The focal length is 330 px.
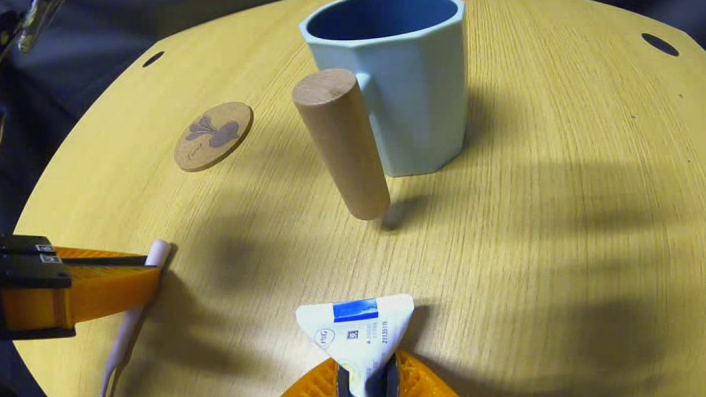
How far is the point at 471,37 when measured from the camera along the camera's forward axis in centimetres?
26.2

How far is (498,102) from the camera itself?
0.673 ft

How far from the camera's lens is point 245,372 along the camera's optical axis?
14.8cm

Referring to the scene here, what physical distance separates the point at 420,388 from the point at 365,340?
3.2 centimetres

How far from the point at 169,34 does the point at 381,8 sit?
711 mm

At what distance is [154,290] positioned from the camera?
187mm

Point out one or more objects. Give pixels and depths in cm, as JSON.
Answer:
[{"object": "light blue cup", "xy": [398, 83], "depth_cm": 12.7}, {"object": "toothpaste", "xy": [358, 330], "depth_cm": 12.2}, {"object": "round cork coaster", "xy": [213, 137], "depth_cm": 26.3}, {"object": "counter", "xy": [576, 260], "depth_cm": 13.4}]

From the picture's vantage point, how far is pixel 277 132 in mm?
245

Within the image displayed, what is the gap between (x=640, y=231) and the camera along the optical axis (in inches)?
5.04

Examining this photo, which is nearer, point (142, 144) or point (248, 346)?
point (248, 346)

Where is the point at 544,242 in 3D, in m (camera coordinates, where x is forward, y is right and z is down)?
(0.145, 0.100, 0.024)

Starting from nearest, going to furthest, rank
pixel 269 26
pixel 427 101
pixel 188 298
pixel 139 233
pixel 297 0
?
pixel 427 101 < pixel 188 298 < pixel 139 233 < pixel 269 26 < pixel 297 0

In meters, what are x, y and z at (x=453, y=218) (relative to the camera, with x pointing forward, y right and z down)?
(0.167, 0.054, 0.012)

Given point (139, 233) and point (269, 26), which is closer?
point (139, 233)

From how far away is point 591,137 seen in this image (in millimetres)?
169

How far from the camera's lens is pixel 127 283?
0.519ft

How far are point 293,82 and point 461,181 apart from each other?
19.4cm

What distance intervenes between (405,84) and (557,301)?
0.14m
